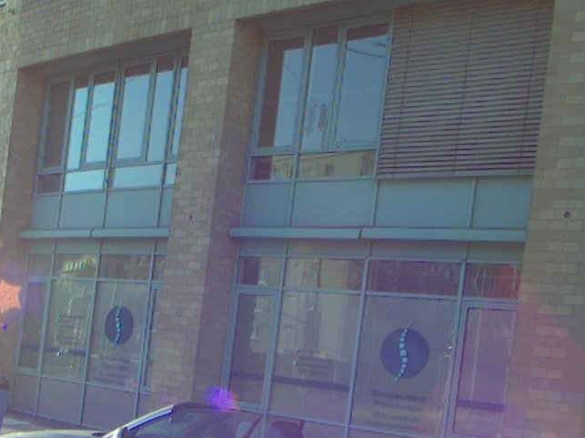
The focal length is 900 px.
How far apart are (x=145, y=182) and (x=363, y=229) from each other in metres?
7.53

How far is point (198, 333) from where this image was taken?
14.4m

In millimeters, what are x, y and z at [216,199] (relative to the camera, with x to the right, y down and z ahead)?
(-1232, -314, 14681)

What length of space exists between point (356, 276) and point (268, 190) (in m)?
2.62

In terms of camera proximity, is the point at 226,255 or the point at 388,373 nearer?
the point at 388,373

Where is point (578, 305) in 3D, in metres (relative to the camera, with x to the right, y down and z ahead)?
(3.33, 1.06, 11.96)

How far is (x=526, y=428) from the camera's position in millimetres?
11882

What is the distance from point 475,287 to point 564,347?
14.9ft

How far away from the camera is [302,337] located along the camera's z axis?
1443 centimetres

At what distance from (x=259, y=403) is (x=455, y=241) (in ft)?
12.6

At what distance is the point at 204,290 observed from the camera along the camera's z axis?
47.4ft

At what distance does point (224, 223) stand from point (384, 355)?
328 cm

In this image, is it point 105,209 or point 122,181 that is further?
point 122,181

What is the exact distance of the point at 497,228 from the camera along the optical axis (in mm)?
13309

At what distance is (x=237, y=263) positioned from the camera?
15.1 m

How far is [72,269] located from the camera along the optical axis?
18.7 m

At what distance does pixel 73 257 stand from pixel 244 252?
4.82 m

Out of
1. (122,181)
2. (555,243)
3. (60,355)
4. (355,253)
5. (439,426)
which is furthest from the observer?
(122,181)

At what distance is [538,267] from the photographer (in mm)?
12233

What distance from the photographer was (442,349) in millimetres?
13338

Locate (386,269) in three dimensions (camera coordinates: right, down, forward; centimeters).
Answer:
(142, 79, 1516)

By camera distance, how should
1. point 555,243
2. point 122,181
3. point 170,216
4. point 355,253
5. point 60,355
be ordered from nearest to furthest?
point 555,243, point 355,253, point 170,216, point 60,355, point 122,181

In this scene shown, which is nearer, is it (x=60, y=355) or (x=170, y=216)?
(x=170, y=216)
